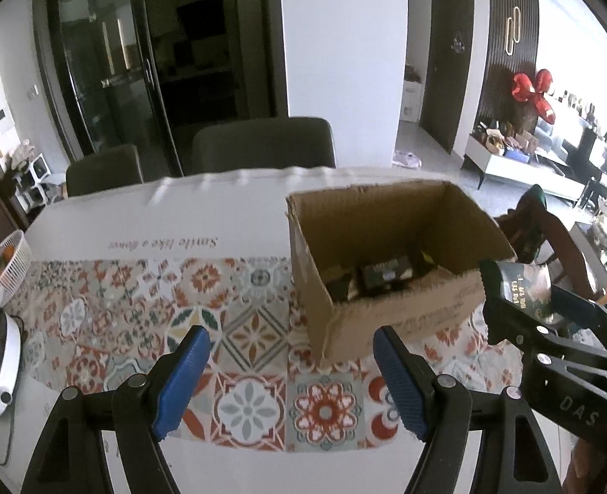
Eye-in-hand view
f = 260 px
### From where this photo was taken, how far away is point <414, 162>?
164.5 centimeters.

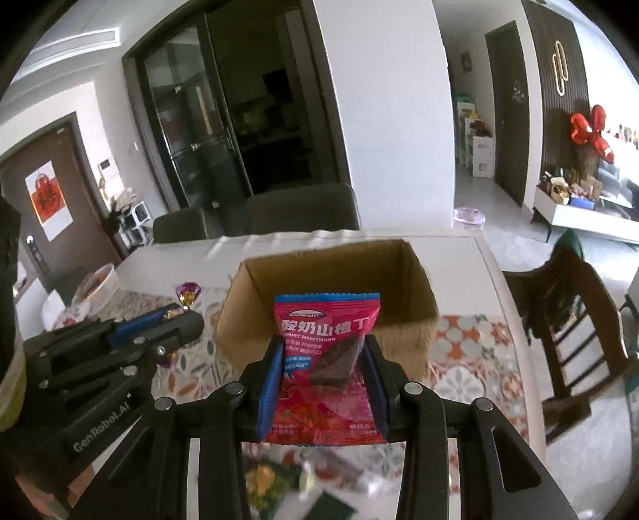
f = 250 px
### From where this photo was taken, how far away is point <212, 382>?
35.9 centimeters.

